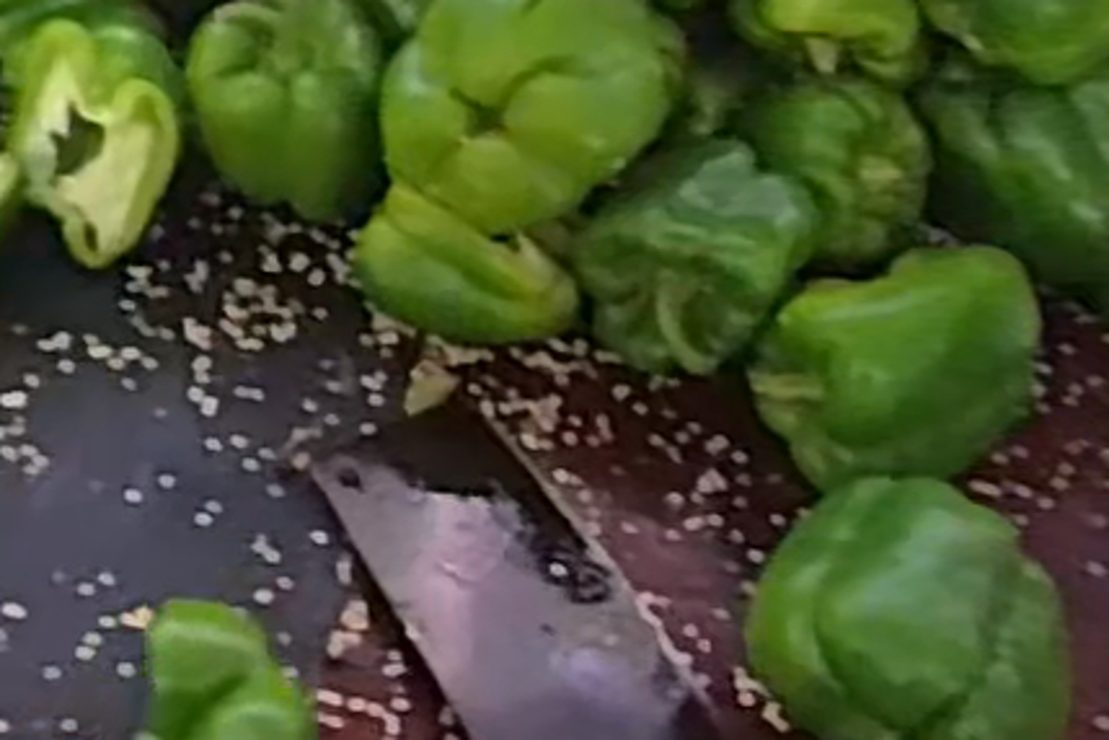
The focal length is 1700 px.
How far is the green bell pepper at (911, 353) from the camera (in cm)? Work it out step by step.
Opposite edges: (745, 367), (1039, 367)
Real span ≈ 11.1 cm
Apparent span = 1039 - 745 = 294 px
Distance from the camera = focal length · real span / apparent span = 1700 · 11.1 / 294 = 64.2 cm
